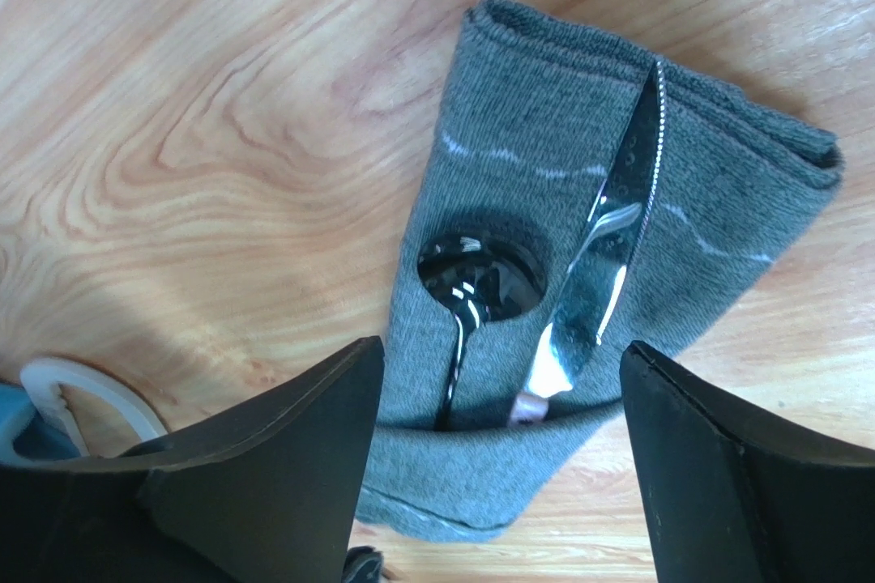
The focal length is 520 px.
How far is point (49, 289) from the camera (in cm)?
25.1
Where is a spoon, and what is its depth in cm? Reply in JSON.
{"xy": [480, 274], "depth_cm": 15.9}
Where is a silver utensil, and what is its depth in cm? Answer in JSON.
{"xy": [621, 211], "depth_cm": 13.7}
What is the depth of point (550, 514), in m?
0.290
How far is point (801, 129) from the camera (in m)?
0.119
